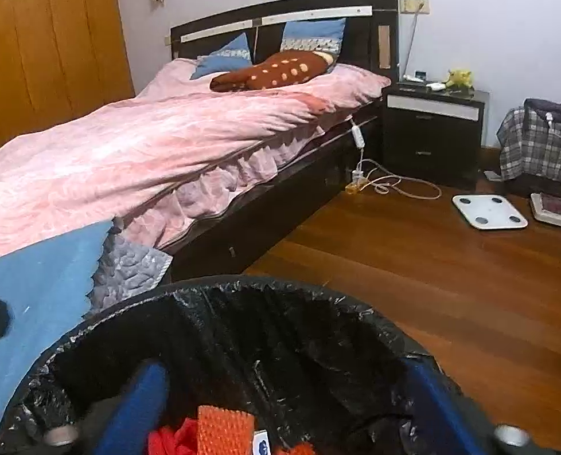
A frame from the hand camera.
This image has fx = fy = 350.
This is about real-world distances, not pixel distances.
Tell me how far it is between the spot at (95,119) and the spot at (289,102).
approx. 44.5 inches

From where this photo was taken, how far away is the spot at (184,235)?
approx. 38.1 inches

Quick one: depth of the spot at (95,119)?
approx. 66.0 inches

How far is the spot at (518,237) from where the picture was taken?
approx. 47.2 inches

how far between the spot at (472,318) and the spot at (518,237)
approx. 22.1 inches

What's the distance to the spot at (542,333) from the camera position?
approx. 31.0 inches

